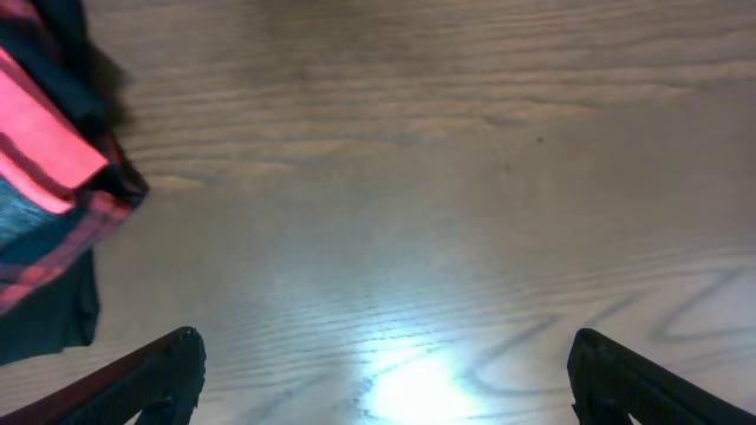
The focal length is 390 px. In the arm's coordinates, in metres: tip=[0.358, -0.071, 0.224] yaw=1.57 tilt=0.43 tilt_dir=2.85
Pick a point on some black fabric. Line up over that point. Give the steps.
Black fabric: at (49, 324)
Spot straight below the gripper: (343, 239)
Gap right in the image ~ -0.221 m
Gap up in the image ~ -0.062 m
Image right, in the arm's axes = (cos(yaw), sin(yaw)) = (cos(1.57), sin(1.57)) = (0.001, 1.000)
Image up, in the arm's axes = (-sin(yaw), cos(yaw)) = (-1.000, 0.001)
Move = gap right * image right + gap up * image up = -0.221 * (0.001, 1.000) + (-0.062) * (-1.000, 0.001) = (0.062, -0.221) m
Target = tip + move = (0.358, -0.071) + (0.062, -0.221) = (0.420, -0.292) m
Distance to move = sqrt(0.062**2 + (-0.221)**2) = 0.230 m
Already lined up (within 0.02 m)? 0.230 >= 0.02, so no
